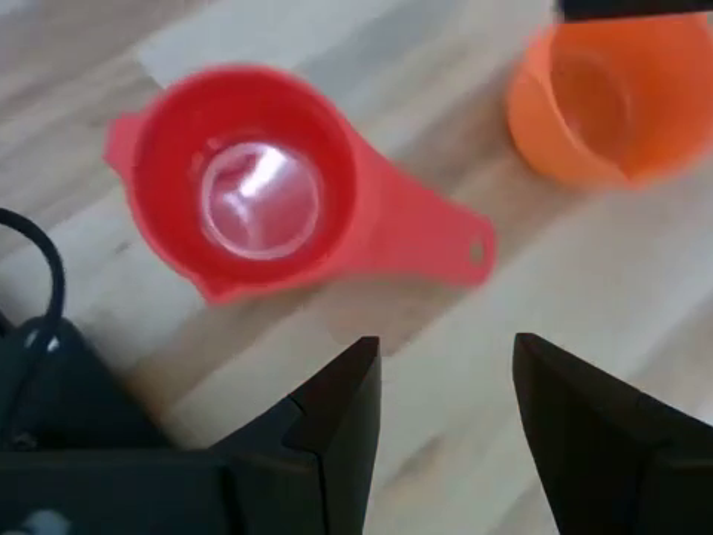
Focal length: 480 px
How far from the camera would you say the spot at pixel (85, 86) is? Estimated at 19.2 cm.
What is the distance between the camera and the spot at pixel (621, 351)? Estimated at 23.9 cm.
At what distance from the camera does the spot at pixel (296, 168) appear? I'd estimate 20.6 cm.
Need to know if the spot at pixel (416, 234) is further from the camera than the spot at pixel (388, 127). no
